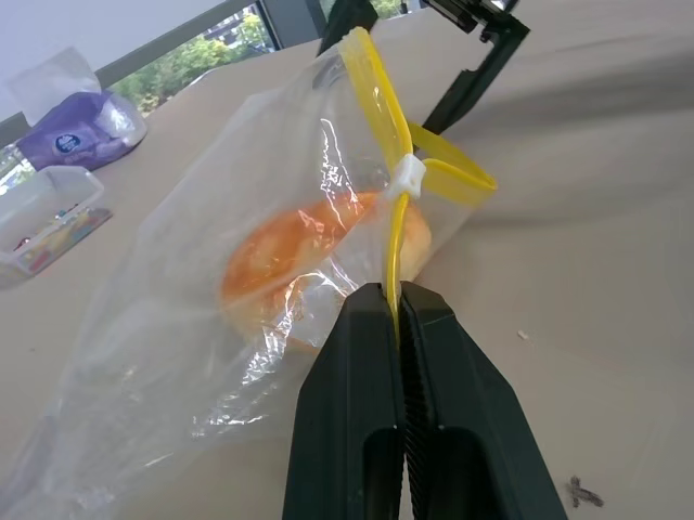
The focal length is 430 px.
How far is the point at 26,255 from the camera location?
1.072ft

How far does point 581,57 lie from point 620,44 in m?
0.026

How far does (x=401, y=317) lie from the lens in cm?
8.3

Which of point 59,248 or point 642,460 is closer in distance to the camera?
point 642,460

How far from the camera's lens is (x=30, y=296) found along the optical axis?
298 millimetres

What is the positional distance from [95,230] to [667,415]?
385mm

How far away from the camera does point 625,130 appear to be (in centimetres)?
21.6

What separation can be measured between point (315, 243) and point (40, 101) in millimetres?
474

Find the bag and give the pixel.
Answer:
(164, 358)

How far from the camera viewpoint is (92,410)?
0.179 meters

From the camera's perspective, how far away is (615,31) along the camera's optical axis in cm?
30.1

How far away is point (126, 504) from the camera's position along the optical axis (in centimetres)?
14.4

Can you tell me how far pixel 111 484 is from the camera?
151mm

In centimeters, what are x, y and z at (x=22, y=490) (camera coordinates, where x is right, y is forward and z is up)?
(-12.3, 16.0, -8.6)

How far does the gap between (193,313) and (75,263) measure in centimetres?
17.8

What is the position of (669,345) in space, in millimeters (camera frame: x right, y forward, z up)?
(99, 130, -25)

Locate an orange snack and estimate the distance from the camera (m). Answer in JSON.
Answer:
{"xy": [303, 244], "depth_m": 0.177}

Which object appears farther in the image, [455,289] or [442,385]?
[455,289]
